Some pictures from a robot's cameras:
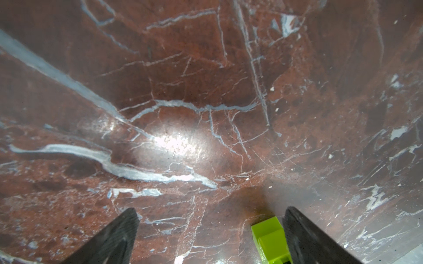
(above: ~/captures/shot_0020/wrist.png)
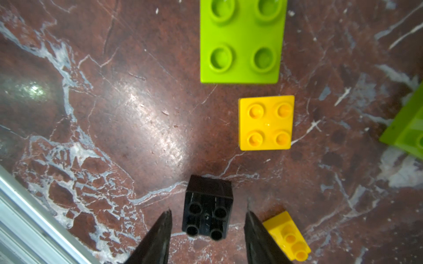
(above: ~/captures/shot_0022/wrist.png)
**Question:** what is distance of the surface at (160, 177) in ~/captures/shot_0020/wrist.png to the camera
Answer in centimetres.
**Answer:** The surface at (160, 177) in ~/captures/shot_0020/wrist.png sits about 11.1 cm away.

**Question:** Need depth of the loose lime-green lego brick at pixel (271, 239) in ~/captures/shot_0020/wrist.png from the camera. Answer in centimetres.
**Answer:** Roughly 15.6 cm from the viewpoint.

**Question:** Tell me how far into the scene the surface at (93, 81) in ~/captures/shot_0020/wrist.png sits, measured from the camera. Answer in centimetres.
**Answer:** 7.4 cm or so.

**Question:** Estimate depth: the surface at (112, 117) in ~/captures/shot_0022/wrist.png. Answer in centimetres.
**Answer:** Its depth is about 10.9 cm.

